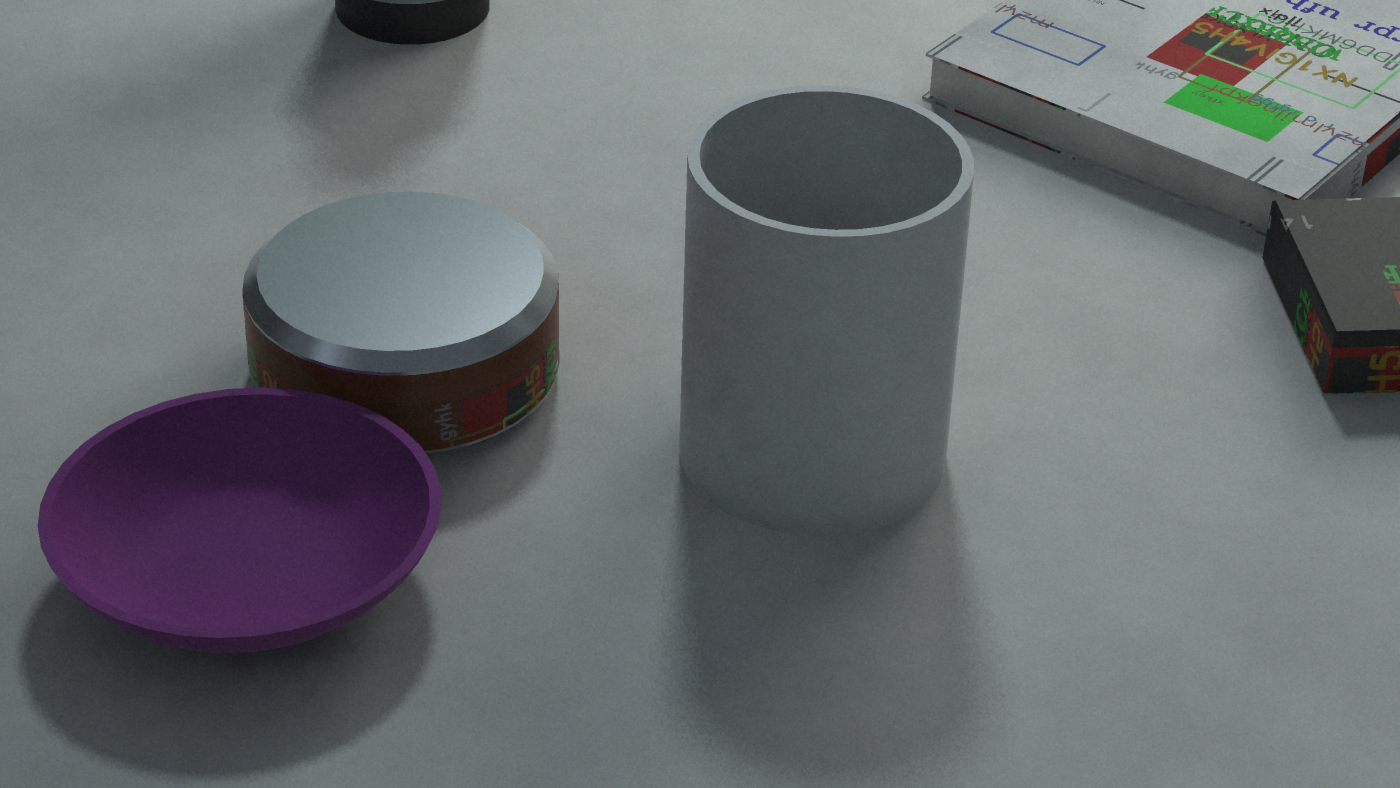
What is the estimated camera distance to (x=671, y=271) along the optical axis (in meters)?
0.834

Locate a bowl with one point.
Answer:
(240, 518)

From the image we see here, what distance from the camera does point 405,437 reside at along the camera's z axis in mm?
729

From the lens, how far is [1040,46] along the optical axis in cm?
91.3

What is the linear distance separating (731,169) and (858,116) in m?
0.036

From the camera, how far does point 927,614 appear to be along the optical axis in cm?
71.3

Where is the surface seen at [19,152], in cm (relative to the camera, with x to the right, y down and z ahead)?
(-20.9, -7.4, 87.7)

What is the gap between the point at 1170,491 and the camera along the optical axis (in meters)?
0.756

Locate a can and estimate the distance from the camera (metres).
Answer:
[408, 314], 0.752 metres

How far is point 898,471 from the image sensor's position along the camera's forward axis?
0.733 meters

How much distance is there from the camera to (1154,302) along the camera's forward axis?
828 mm

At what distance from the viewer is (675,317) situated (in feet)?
2.674

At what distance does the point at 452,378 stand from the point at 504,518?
0.128 ft

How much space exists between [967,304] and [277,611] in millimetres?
232

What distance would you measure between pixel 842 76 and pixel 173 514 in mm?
300

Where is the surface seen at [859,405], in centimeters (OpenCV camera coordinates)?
(4.0, 0.3, 71.4)

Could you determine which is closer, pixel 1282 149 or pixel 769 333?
pixel 769 333

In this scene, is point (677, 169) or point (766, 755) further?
point (677, 169)

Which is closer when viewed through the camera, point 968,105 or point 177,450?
point 177,450
